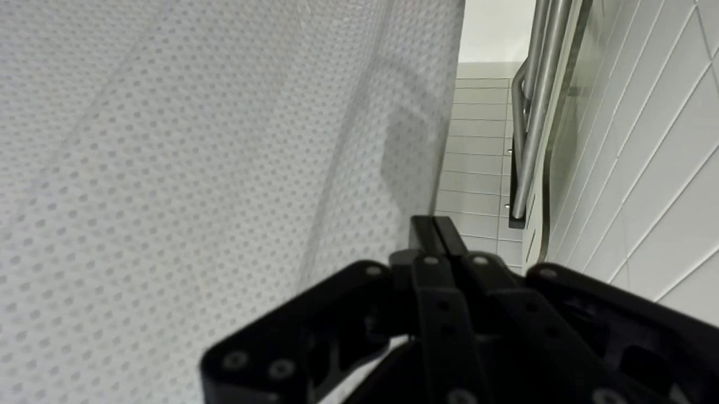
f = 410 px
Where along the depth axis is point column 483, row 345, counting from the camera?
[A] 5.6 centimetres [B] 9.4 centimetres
B
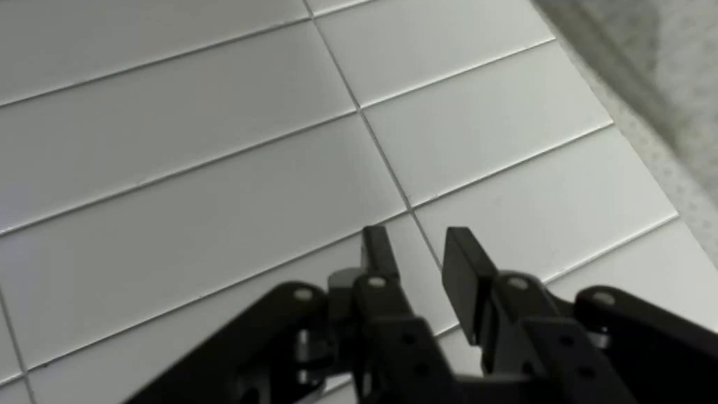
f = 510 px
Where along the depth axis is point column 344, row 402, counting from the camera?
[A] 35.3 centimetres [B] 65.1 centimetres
A
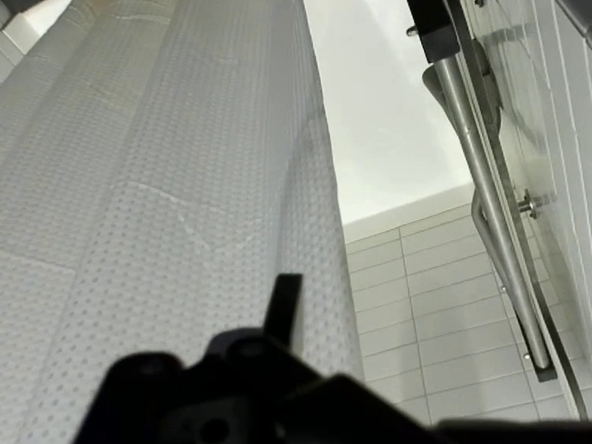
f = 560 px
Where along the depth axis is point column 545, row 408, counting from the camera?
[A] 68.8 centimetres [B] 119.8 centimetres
B
